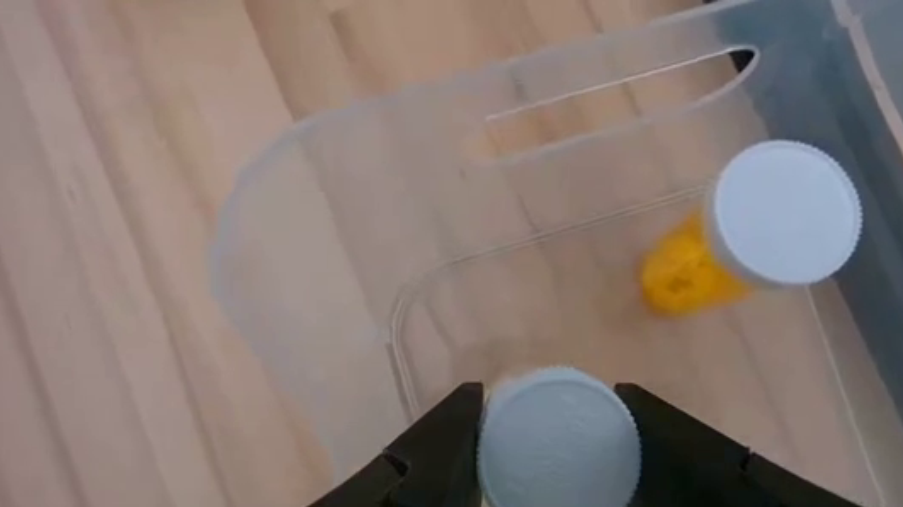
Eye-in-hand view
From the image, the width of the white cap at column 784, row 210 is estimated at 0.026 m.
